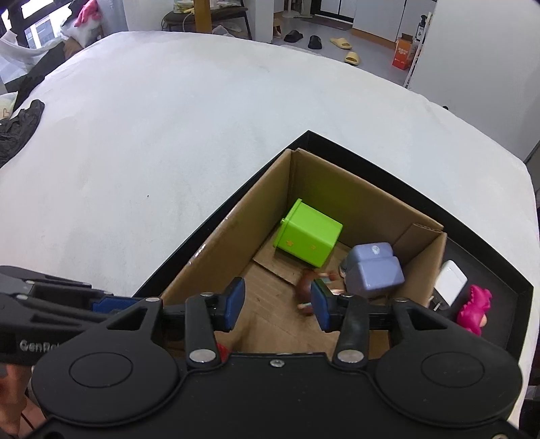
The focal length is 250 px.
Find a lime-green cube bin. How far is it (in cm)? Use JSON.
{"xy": [307, 236], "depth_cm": 22.3}
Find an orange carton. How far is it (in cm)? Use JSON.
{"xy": [403, 51], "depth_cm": 151.0}
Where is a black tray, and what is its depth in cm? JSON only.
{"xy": [489, 274], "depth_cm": 25.9}
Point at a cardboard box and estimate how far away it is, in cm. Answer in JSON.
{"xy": [368, 199], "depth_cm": 20.7}
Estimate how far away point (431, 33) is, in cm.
91.2
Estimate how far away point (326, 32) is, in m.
1.983
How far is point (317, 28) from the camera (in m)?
2.045
